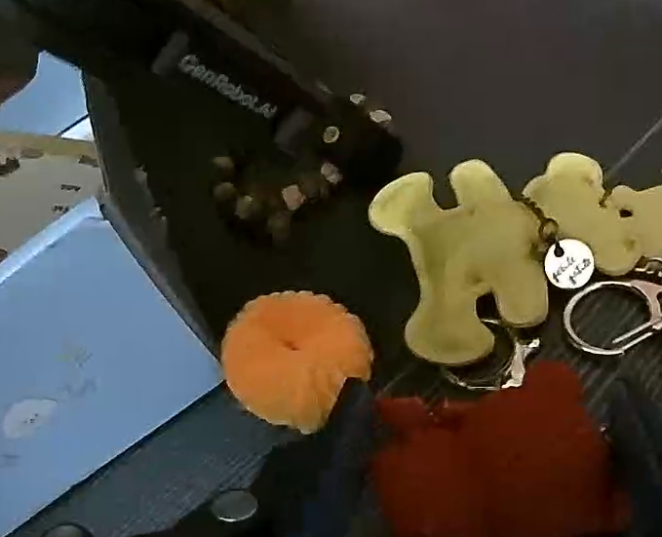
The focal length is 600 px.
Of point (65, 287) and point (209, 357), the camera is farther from point (209, 357).
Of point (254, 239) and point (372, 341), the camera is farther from point (254, 239).
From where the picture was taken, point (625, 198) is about 157 millimeters away.
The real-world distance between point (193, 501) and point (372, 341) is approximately 67 millimeters.
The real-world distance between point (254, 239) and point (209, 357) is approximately 57 millimeters.
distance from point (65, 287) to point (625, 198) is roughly 151 millimeters
